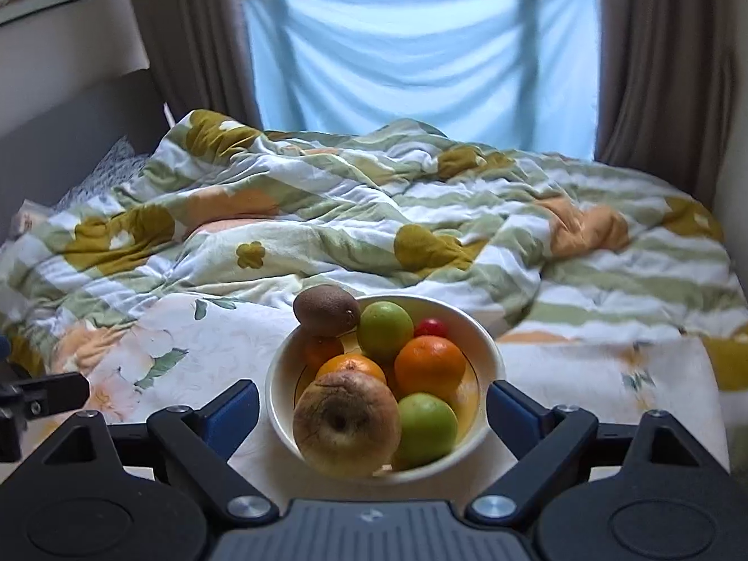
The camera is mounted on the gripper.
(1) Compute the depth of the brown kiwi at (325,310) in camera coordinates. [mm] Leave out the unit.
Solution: 346
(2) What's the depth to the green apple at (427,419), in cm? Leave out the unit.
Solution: 27.7
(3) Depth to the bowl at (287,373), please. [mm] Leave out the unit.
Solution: 354
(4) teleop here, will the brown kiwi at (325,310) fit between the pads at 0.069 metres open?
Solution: Yes
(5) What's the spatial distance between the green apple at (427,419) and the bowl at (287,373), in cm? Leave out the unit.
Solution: 13.6
